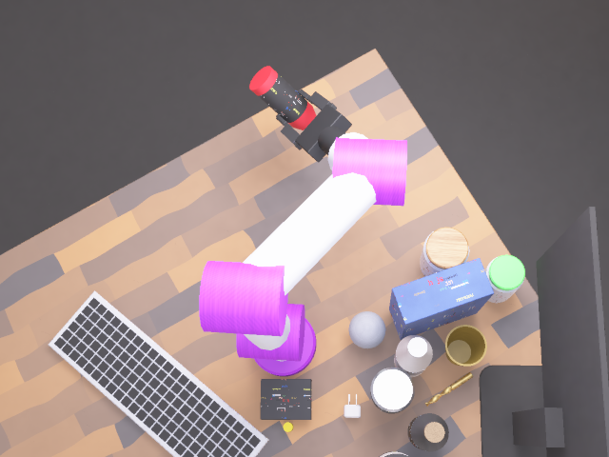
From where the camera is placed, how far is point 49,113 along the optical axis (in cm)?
236.1

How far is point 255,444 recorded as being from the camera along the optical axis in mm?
1399

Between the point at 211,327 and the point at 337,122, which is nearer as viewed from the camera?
the point at 211,327

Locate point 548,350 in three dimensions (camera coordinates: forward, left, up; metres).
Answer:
(1.215, -0.379, -0.190)

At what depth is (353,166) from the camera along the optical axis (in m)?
1.05

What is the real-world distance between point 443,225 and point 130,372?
0.65m

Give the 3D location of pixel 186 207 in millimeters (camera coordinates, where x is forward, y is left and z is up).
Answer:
(1540, 230, 42)

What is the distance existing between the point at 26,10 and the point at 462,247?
5.724ft

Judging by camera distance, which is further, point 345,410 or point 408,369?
point 345,410

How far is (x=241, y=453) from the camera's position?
4.584 ft

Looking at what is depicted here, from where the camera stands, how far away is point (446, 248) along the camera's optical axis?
1.34 m

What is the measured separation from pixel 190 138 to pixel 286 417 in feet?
3.70

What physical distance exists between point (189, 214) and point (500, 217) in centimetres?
99.2

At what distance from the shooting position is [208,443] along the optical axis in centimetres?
140.7

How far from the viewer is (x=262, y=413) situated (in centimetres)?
140.1

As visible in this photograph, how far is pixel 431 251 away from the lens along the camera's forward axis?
1339 mm
